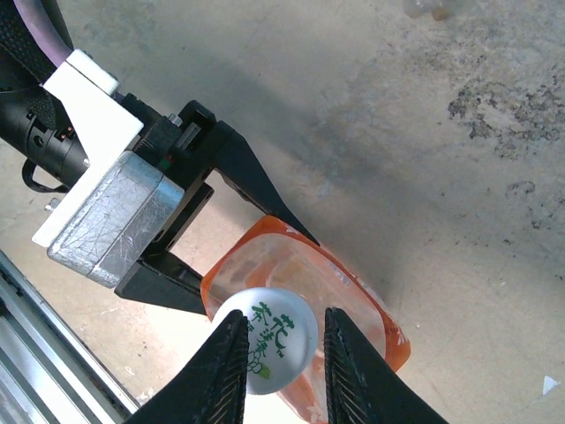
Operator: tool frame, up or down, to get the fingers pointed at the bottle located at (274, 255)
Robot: Down.
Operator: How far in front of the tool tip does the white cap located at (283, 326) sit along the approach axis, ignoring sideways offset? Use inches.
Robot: 0.4 in.
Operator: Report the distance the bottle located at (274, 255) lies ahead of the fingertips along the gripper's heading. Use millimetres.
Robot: 77 mm.
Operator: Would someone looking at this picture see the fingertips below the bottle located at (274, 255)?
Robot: Yep.
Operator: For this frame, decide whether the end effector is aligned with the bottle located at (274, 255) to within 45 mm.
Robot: Yep.
